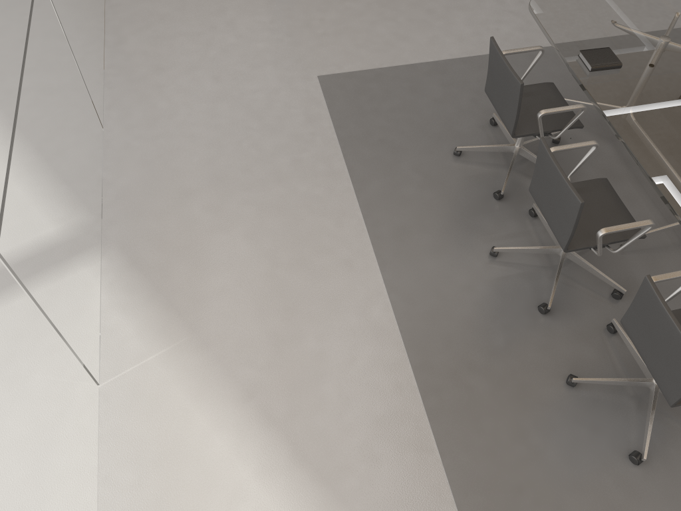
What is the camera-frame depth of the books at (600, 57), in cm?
325.9
